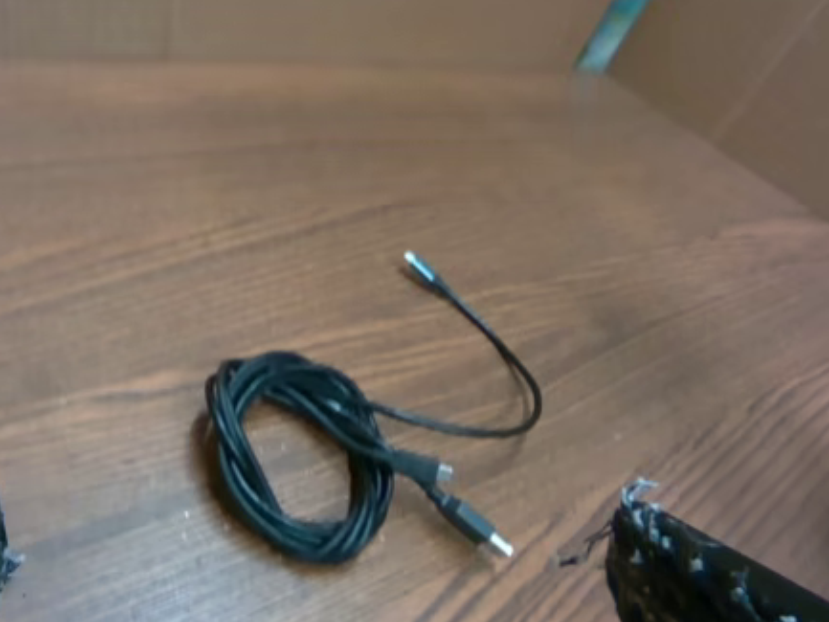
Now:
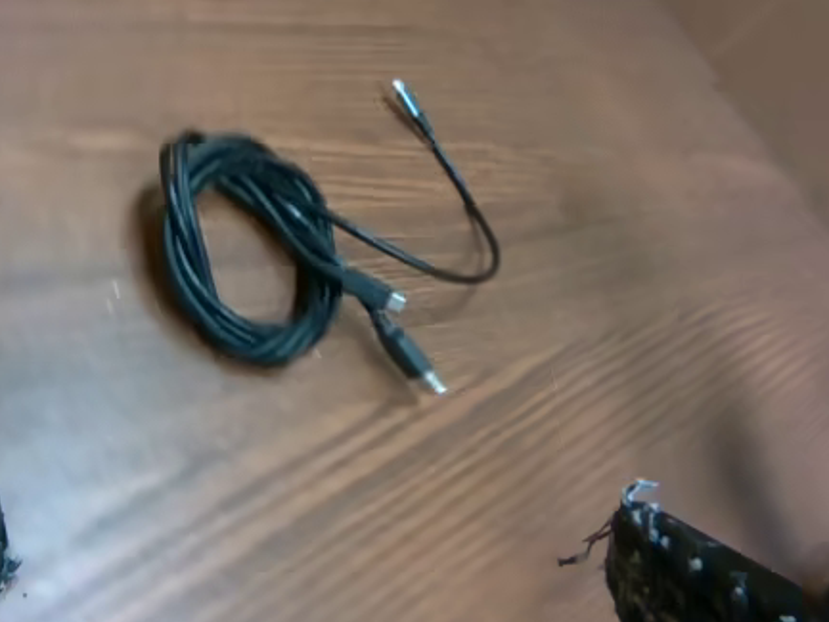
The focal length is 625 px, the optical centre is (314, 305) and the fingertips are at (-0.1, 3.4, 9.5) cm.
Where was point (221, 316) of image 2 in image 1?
[283, 526]
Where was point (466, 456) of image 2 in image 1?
[555, 612]
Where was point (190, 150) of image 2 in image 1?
[232, 375]
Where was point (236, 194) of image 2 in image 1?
[280, 401]
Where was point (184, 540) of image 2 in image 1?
out of view
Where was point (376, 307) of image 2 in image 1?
[427, 482]
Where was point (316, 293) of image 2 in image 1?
[369, 479]
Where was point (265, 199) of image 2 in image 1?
[306, 402]
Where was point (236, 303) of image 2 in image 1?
[297, 506]
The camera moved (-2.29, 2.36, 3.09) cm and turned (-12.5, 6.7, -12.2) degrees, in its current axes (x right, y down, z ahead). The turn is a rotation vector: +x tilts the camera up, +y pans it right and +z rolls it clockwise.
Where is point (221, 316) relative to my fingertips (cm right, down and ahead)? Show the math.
In image 1: (283, 526)
Lens distortion: small
Without the rotation = (283, 526) rotated by (12.5, -6.7, 12.2) degrees = (182, 366)
Shift in y = 366 - 316 = 50 px
Pixels from centre = 366 - 305 = 61 px
Depth = (focal length * move down - pixels from centre * move ahead) / shift = (625 * 2.36 - 61 * 3.09) / 50 = (1475 - 188.49) / 50 = 1286.51 / 50 = 25.7 cm
Right of the camera = (x - centre x) * depth / focal length = (221 - 314) * 25.7 / 625 = -3.8 cm
Down from the camera = (y - centre y) * depth / focal length = (316 - 305) * 25.7 / 625 = 0.5 cm
Offset = (right, down, depth) - fingertips = (-3.8, 0.5, 25.7) - (-0.1, 3.4, 9.5) = (-3.7, -2.9, 16.2) cm
Between the fingers? no
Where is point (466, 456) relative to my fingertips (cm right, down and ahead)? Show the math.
In image 1: (555, 612)
Lens distortion: small
Without the rotation = (555, 612) rotated by (12.5, -6.7, 12.2) degrees = (411, 482)
Shift in x = 411 - 466 = -55 px
Pixels from centre = 411 - 314 = 97 px
Depth = (focal length * move right - pixels from centre * move ahead) / shift = (625 * (-2.29) - 97 * 3.09) / (-55) = (-1431.25 - 299.73) / (-55) = -1730.98 / (-55) = 31.5 cm
Right of the camera = (x - centre x) * depth / focal length = (466 - 314) * 31.5 / 625 = 7.7 cm
Down from the camera = (y - centre y) * depth / focal length = (456 - 305) * 31.5 / 625 = 7.6 cm
Offset = (right, down, depth) - fingertips = (7.7, 7.6, 31.5) - (-0.1, 3.4, 9.5) = (7.8, 4.2, 22.0) cm
Between the fingers? no
